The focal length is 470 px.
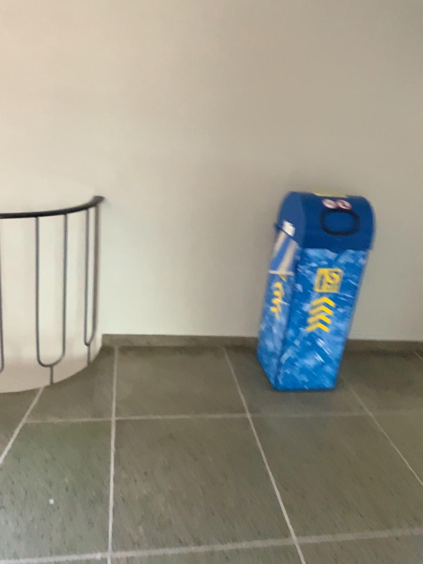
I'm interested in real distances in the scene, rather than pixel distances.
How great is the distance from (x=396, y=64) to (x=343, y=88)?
319mm

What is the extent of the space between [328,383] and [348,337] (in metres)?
0.64

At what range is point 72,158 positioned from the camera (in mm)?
2477

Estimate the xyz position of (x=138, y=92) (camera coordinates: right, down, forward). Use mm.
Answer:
(-366, -933, 2404)

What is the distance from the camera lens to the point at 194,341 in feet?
9.77

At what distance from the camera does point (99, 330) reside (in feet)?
9.34

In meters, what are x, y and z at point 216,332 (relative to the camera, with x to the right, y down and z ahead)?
(0.03, 0.36, 2.99)

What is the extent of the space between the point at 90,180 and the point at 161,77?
0.65 metres

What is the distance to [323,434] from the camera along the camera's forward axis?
2330 mm

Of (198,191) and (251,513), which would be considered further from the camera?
(198,191)

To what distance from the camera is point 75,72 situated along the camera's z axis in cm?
233

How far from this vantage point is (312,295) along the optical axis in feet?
8.05

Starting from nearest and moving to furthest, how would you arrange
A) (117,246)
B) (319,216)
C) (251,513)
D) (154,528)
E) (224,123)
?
(154,528), (251,513), (319,216), (224,123), (117,246)

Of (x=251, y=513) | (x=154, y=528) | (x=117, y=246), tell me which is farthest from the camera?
(x=117, y=246)

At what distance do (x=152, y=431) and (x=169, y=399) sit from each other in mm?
274

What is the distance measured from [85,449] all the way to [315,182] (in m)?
1.87

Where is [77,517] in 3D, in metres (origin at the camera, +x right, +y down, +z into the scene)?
(-0.49, 0.89, 1.74)

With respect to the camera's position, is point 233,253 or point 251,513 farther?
point 233,253

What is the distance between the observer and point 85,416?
226 centimetres

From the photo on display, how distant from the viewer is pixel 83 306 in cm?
279

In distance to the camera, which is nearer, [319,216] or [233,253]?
[319,216]

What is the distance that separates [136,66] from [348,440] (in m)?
2.12

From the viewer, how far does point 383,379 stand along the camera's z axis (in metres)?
2.90
